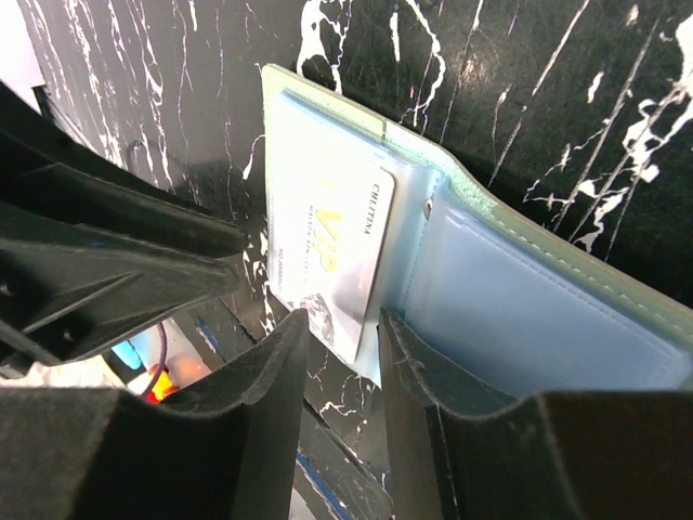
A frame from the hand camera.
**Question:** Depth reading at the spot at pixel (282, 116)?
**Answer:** Roughly 5.6 in.

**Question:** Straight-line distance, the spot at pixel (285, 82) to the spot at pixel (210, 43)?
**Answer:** Roughly 2.4 in in a straight line.

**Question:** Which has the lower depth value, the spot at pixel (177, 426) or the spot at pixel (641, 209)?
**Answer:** The spot at pixel (177, 426) is the nearer one.

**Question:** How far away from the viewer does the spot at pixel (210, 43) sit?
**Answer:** Roughly 7.2 in from the viewpoint.

